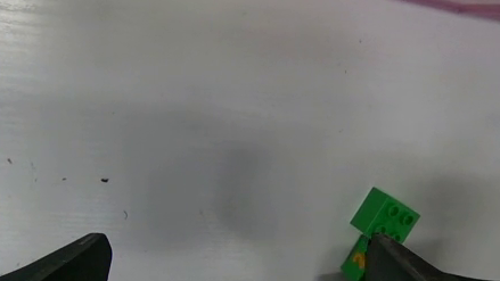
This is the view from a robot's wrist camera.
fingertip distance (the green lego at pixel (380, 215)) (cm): 20
